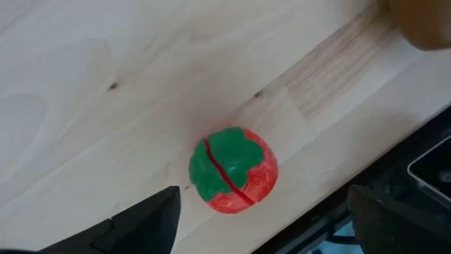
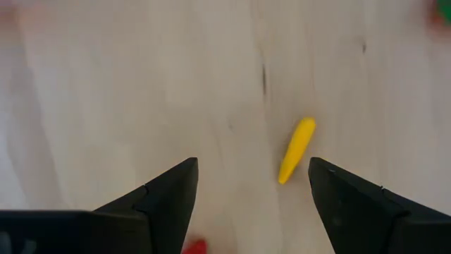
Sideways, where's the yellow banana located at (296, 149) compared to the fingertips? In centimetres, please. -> 5.2 to the right
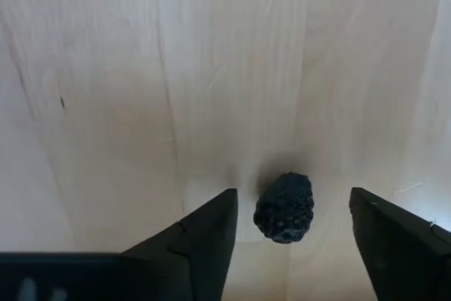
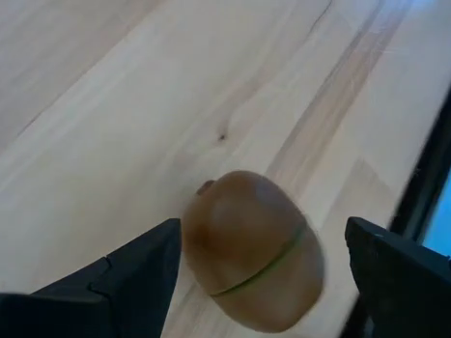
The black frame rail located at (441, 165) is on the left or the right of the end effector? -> right
